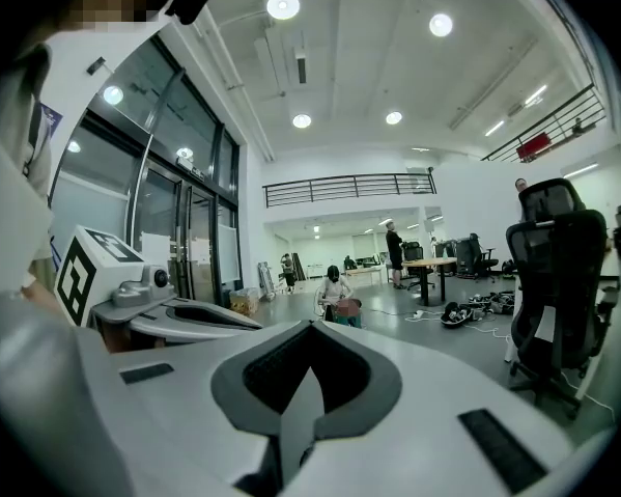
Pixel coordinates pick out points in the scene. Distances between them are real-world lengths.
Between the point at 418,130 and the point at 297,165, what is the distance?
17.848 feet

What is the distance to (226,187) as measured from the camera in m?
3.677

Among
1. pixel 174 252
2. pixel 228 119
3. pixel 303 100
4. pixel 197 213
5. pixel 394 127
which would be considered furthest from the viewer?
pixel 394 127

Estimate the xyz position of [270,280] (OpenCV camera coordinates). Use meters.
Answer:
(-1.206, 0.960, 4.547)

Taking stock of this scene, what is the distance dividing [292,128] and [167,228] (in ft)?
17.873

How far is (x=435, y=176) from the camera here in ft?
15.048

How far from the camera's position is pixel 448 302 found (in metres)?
2.147

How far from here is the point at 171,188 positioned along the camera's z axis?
1841mm

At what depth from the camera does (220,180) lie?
3.395 meters

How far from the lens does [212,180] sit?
2902 mm

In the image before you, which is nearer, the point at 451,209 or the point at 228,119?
the point at 228,119

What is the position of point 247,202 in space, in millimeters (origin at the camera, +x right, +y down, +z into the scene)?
(-1666, -1199, 3877)

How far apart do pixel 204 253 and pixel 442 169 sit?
23.957ft

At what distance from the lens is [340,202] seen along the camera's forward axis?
4939 mm

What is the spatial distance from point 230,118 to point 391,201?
532.6cm

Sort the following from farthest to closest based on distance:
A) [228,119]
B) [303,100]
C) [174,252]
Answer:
1. [303,100]
2. [228,119]
3. [174,252]

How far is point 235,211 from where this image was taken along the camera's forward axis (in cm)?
389.4

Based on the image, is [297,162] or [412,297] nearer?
[412,297]

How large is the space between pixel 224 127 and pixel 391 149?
231.28 inches

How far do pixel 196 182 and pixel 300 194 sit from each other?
3.395 m

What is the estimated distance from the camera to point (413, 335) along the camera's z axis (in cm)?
154.1

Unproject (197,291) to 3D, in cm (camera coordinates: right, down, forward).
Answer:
(-187.5, 71.2, 223.8)

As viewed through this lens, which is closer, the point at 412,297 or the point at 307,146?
the point at 412,297
